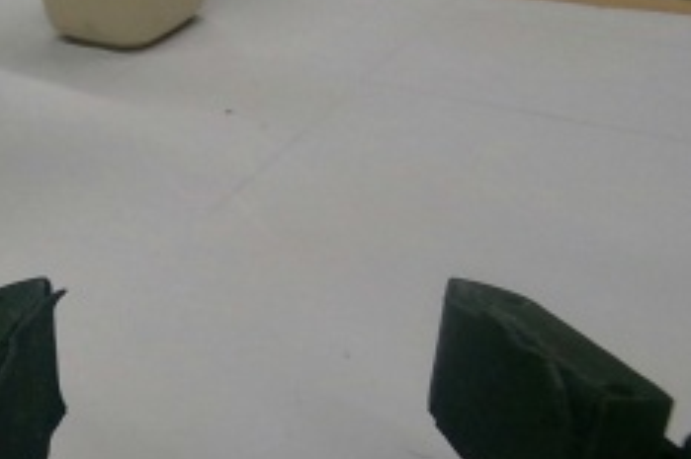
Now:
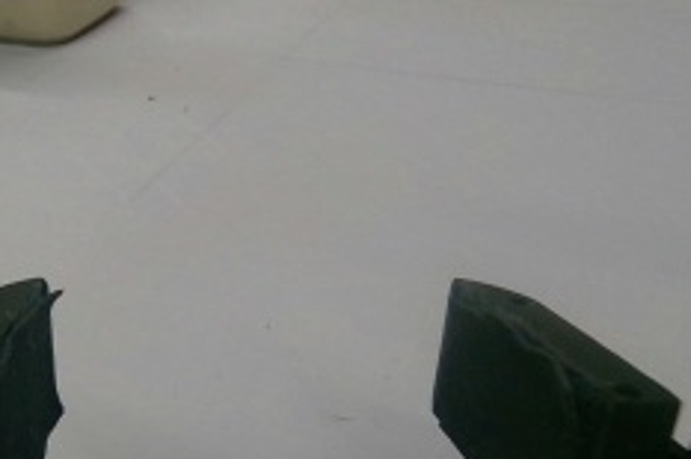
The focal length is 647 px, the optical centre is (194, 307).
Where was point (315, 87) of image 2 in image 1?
[396, 112]
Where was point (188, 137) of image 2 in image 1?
[266, 155]
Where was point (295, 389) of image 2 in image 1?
[374, 425]
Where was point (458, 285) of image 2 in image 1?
on the gripper
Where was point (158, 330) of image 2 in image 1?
[235, 351]
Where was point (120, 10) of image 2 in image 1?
[197, 19]
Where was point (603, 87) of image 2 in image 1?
out of view
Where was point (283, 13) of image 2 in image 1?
[363, 33]
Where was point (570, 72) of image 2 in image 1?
[664, 115]
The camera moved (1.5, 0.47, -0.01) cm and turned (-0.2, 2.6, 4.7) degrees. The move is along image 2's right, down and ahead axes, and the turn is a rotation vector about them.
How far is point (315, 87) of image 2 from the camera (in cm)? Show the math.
In image 1: (396, 112)
Lens distortion: small
Corrected for the turn = (396, 112) rotated by (0.2, -2.6, -4.7) degrees = (348, 97)
Disparity in x = 348 - 315 = 33 px
Pixels from centre = 348 - 194 = 154 px
Depth = (focal length · move right - pixels from centre · move ahead) / disparity = (647 · 1.5 - 154 · (-0.01)) / 33 = (970.5 - (-1.54)) / 33 = 972.04 / 33 = 29.5 cm
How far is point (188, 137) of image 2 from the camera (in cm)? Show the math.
In image 1: (266, 155)
Lens distortion: small
Corrected for the turn = (266, 155) rotated by (0.2, -2.6, -4.7) degrees = (224, 149)
Disparity in x = 224 - 188 = 36 px
Pixels from centre = 224 - 194 = 30 px
Depth = (focal length · move right - pixels from centre · move ahead) / disparity = (647 · 1.5 - 30 · (-0.01)) / 36 = (970.5 - (-0.3)) / 36 = 970.8 / 36 = 27.0 cm
